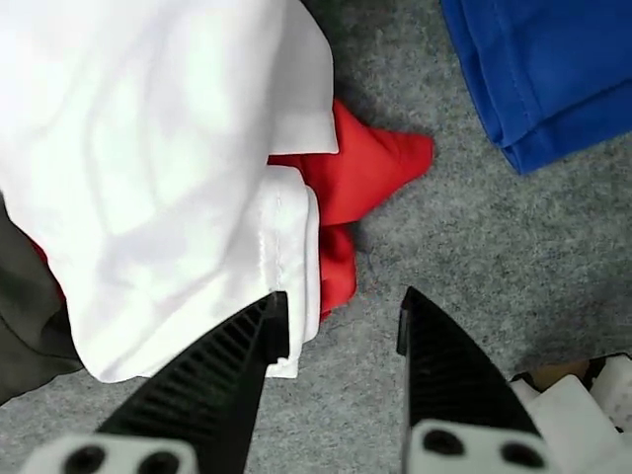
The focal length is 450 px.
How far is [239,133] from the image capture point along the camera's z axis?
0.140 meters

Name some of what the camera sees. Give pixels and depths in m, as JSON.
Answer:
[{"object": "dark garment", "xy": [25, 317], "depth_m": 0.204}, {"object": "red shirt", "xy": [364, 179], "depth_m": 0.186}, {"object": "white shirt", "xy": [148, 169], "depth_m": 0.138}]

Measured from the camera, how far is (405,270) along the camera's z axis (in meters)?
0.230

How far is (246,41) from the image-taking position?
129 mm

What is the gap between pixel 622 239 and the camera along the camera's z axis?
0.221 m

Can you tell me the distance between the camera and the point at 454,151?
0.206 m

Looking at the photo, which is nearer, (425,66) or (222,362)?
(222,362)

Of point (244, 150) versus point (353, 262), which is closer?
point (244, 150)

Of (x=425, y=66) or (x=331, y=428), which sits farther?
(x=331, y=428)

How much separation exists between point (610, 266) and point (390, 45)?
157 millimetres

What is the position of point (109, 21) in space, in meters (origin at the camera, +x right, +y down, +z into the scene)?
(-0.056, -0.060, 0.129)

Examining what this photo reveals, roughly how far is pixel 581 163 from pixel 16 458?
37.4 cm

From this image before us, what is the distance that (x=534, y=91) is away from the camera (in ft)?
0.596

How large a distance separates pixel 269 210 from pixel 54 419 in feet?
0.727

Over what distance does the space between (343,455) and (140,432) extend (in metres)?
0.236

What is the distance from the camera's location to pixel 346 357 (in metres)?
0.254

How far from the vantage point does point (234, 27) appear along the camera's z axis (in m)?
0.126

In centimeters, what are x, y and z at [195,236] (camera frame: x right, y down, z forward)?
(-3.6, 0.2, 14.8)
